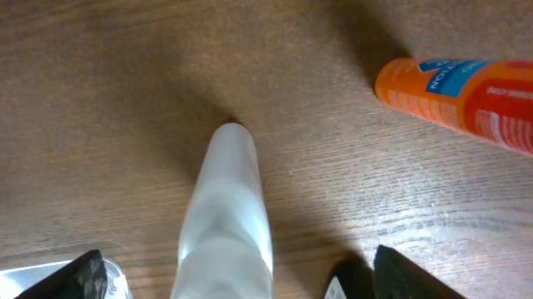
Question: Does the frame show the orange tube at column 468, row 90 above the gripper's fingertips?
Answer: Yes.

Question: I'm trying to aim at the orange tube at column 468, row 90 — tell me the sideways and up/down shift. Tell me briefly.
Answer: I'd say 8.3 cm to the right and 4.6 cm up.

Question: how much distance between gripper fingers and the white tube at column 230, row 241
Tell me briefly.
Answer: The white tube at column 230, row 241 is 0.9 cm away.

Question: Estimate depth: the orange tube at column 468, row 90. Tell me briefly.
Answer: That's 10.7 cm.

